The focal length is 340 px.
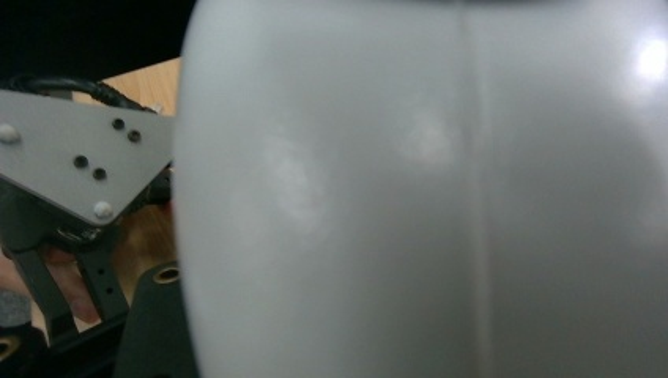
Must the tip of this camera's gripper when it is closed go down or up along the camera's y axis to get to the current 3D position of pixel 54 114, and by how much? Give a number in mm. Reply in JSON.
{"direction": "up", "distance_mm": 33}

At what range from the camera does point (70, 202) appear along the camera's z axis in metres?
0.12

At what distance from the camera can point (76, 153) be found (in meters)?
0.12

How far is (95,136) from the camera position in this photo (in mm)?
128

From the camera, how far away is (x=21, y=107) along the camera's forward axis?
115 mm

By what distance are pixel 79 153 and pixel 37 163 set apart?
0.01 metres

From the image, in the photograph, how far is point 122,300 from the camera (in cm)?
16.6

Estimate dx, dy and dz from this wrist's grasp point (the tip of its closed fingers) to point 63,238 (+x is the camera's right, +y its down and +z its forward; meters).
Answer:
(-0.132, 0.016, 0.043)

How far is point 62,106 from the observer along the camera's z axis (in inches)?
4.81

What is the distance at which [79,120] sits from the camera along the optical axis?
0.12 m

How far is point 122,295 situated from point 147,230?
0.09m

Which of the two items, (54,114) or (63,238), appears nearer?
(54,114)

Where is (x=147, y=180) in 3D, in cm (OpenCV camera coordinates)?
(-7.5, -0.3, 13.7)

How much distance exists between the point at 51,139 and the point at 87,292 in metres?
0.08

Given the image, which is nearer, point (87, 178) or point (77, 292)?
point (87, 178)

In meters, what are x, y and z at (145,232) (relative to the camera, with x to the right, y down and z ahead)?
(-0.138, 0.032, 0.252)

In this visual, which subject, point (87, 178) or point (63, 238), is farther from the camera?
point (63, 238)

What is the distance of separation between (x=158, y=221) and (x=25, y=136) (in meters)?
0.15

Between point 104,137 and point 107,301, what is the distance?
3.24 inches

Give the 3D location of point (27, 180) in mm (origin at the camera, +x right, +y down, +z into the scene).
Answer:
(-102, -3, 113)

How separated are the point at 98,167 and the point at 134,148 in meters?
0.01

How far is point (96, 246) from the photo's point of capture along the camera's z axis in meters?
0.17

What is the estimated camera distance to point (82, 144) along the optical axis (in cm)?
12.5

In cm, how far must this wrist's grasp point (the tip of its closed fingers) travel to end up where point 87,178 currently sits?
10.0
